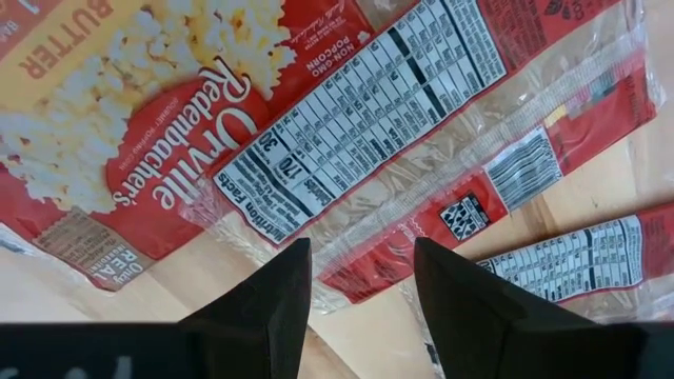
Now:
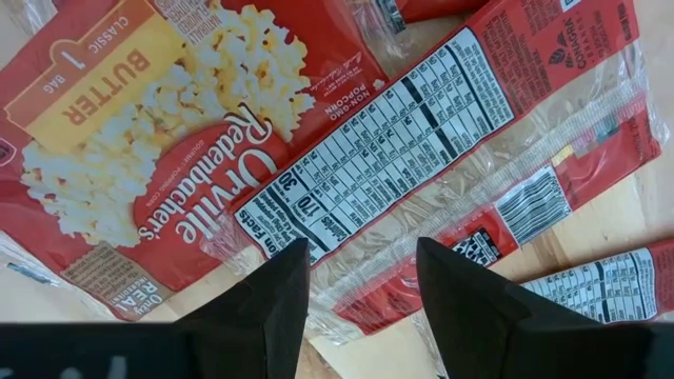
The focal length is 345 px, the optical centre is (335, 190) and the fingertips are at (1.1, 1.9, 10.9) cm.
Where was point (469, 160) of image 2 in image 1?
[458, 120]
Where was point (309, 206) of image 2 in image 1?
[290, 168]
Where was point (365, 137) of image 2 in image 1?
[349, 93]
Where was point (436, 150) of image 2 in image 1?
[424, 108]
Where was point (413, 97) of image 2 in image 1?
[400, 50]
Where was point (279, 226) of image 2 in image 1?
[260, 190]
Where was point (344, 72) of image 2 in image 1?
[327, 22]
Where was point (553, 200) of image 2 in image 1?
[544, 164]
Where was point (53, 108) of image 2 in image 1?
[7, 59]
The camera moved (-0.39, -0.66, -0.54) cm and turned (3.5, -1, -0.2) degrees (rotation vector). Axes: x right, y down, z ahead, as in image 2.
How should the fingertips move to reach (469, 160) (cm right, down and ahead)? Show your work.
Same point in image 1: (458, 120)
Lens distortion: small
With the camera's turn undone = (458, 120) rotated by (-3.5, 1, 0.2) degrees = (464, 142)
Shift in y = 142 - 160 = -18 px
Pixels from centre = 142 - 190 = -48 px
Depth = (focal length * move down - pixels from centre * move ahead) / shift = (345 * (-0.66) - (-48) * (-0.54)) / (-18) = (-227.7 - 25.92) / (-18) = -253.62 / (-18) = 14.1 cm
Right of the camera = (x - centre x) * depth / focal length = (469 - 335) * 14.1 / 345 = 5.5 cm
Down from the camera = (y - centre y) * depth / focal length = (160 - 190) * 14.1 / 345 = -1.2 cm
Offset = (right, down, depth) - fingertips = (5.5, -1.2, 14.1) - (1.1, 1.9, 10.9) = (4.4, -3.1, 3.2) cm
Between the fingers? no
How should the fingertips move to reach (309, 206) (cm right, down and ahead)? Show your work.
Same point in image 1: (290, 168)
Lens distortion: small
With the camera's turn undone = (290, 168) rotated by (-3.5, 1, 0.2) degrees = (296, 189)
Shift in y = 189 - 206 = -17 px
Pixels from centre = 189 - 190 = -1 px
Depth = (focal length * move down - pixels from centre * move ahead) / shift = (345 * (-0.66) - (-1) * (-0.54)) / (-17) = (-227.7 - 0.54) / (-17) = -228.24 / (-17) = 13.4 cm
Right of the camera = (x - centre x) * depth / focal length = (309 - 335) * 13.4 / 345 = -1.0 cm
Down from the camera = (y - centre y) * depth / focal length = (206 - 190) * 13.4 / 345 = 0.6 cm
Offset = (right, down, depth) - fingertips = (-1.0, 0.6, 13.4) - (1.1, 1.9, 10.9) = (-2.1, -1.3, 2.5) cm
Between the fingers? no
